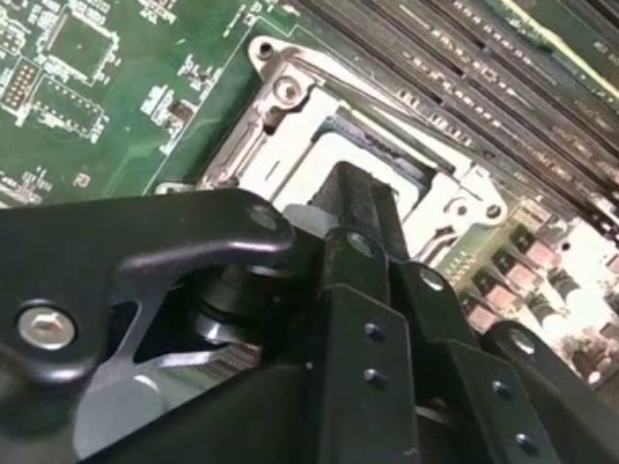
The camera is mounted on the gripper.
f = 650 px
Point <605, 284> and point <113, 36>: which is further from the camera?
point <605, 284>
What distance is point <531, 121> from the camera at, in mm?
209 millimeters
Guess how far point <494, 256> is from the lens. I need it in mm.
234 millimeters
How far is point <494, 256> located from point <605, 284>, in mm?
47 millimeters
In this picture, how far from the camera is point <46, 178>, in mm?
212 millimeters
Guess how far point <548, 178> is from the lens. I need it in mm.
218 millimeters
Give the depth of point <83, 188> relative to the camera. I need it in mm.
214 millimeters
